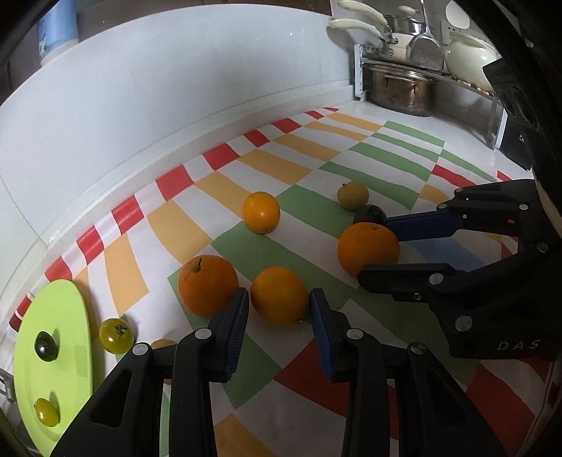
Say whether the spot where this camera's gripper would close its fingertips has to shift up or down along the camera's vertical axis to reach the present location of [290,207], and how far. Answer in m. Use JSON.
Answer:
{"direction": "up", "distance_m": 0.063}

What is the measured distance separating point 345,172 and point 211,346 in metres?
0.219

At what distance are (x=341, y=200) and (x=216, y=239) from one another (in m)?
0.112

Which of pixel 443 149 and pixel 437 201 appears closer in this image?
pixel 437 201

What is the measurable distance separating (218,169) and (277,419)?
0.273 metres

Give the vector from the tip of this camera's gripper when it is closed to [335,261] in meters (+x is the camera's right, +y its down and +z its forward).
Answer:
(0.041, -0.019, 0.021)

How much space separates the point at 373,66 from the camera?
359mm

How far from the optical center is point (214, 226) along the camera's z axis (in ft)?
0.633

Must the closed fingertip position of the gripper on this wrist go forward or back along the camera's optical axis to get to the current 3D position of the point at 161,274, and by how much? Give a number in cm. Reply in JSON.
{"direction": "forward", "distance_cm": 3.2}

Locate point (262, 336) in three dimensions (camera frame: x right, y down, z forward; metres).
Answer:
(-0.010, 0.059, 0.121)

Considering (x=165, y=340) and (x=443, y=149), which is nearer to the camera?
(x=165, y=340)

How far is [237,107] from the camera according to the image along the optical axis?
29.1 centimetres

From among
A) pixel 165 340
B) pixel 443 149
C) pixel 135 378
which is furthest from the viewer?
pixel 443 149

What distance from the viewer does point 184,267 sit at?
12.4cm

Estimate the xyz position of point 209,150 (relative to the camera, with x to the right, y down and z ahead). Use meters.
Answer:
(-0.098, -0.126, 0.277)

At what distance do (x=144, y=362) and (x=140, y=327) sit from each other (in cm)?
9.8

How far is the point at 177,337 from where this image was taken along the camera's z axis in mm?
124

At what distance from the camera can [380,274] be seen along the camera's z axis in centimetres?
10.2

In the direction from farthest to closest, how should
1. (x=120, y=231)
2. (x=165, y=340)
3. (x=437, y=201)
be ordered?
(x=120, y=231) → (x=437, y=201) → (x=165, y=340)

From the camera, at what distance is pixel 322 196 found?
20.3 cm

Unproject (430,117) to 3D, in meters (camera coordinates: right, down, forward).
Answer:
(0.397, -0.317, 0.392)

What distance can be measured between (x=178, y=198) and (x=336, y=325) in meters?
0.226

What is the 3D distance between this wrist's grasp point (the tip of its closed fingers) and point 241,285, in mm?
31

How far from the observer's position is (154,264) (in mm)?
171

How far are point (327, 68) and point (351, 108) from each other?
0.377 feet

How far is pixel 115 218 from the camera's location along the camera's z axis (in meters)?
0.210
